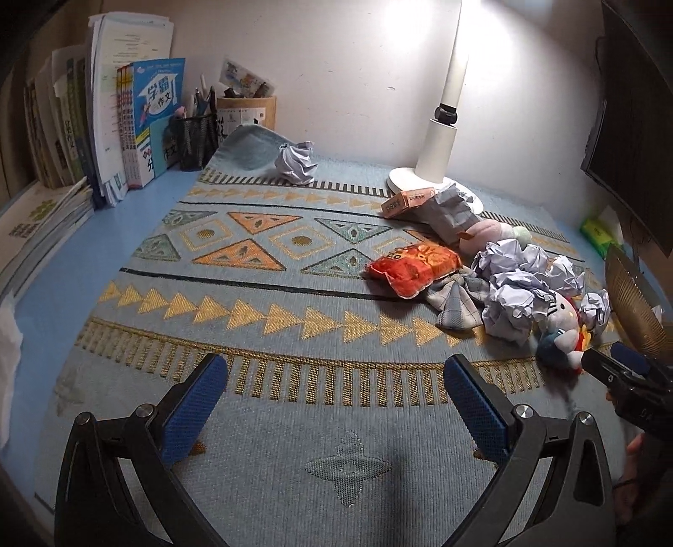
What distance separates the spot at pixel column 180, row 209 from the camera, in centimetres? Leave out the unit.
26.1
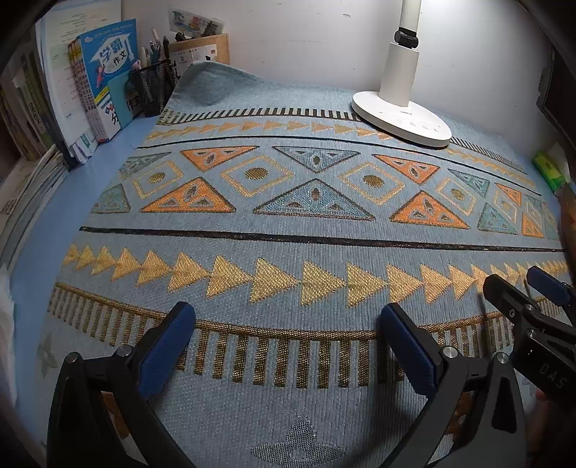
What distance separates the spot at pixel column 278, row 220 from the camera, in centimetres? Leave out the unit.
14.6
